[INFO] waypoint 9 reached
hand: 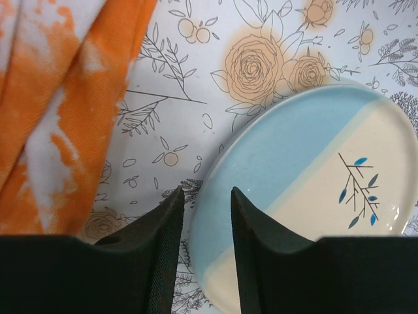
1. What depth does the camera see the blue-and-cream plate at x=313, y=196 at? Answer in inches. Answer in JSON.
{"value_in": 7.9}
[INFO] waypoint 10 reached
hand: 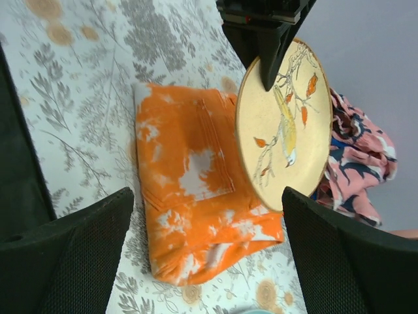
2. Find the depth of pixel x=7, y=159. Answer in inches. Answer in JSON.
{"value_in": 9.6}
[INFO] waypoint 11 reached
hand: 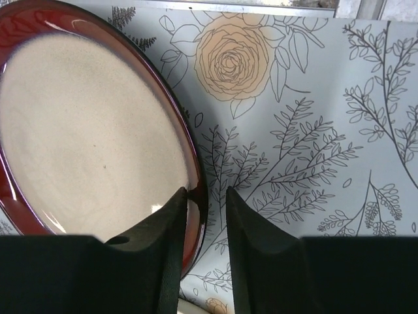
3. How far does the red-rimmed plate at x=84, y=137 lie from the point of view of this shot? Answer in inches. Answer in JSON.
{"value_in": 6.8}
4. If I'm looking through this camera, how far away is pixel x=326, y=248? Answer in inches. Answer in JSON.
{"value_in": 1.3}
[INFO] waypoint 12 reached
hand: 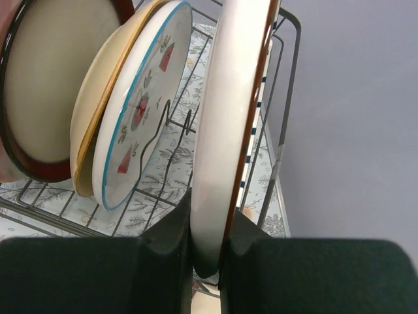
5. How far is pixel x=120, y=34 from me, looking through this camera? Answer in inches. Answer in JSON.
{"value_in": 6.8}
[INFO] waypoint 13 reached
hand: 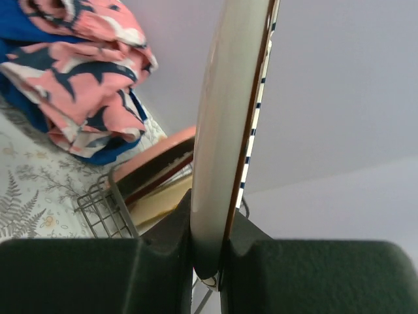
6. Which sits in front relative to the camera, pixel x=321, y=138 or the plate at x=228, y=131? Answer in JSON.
{"value": "plate at x=228, y=131"}
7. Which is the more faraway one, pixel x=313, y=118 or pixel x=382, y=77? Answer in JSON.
{"value": "pixel x=313, y=118"}
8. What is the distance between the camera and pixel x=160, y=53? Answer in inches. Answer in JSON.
{"value_in": 21.8}
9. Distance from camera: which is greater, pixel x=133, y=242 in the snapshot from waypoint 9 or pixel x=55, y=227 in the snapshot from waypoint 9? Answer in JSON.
{"value": "pixel x=55, y=227 in the snapshot from waypoint 9"}
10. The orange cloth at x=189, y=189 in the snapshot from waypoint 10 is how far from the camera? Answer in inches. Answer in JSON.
{"value_in": 13.0}
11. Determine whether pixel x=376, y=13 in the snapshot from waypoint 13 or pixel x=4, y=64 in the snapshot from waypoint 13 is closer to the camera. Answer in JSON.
{"value": "pixel x=4, y=64 in the snapshot from waypoint 13"}
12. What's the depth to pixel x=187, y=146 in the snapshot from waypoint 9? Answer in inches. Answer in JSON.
{"value_in": 6.5}
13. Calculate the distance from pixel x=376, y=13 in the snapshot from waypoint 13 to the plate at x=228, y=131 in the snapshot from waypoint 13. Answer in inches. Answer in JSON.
{"value_in": 20.7}
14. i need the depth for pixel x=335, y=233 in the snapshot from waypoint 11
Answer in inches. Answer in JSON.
{"value_in": 5.4}
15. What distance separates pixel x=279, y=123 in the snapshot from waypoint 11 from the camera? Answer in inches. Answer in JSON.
{"value_in": 5.1}
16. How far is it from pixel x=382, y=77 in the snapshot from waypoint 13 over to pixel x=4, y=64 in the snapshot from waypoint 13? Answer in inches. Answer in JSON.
{"value_in": 24.4}
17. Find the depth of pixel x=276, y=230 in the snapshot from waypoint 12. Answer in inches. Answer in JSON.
{"value_in": 16.0}
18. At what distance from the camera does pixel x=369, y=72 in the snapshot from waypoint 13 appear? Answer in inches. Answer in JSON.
{"value_in": 19.8}
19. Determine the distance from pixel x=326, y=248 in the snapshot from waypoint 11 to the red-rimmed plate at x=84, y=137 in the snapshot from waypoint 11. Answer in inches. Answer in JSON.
{"value_in": 6.8}
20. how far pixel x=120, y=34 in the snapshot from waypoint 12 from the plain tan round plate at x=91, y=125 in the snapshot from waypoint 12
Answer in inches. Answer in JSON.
{"value_in": 2.6}
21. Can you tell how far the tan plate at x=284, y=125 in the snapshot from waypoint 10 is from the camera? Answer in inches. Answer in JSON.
{"value_in": 12.4}
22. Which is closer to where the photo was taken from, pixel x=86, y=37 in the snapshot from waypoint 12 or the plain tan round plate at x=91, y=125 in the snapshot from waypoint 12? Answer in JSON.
{"value": "plain tan round plate at x=91, y=125 in the snapshot from waypoint 12"}
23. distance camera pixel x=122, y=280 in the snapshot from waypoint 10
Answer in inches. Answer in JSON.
{"value_in": 10.9}
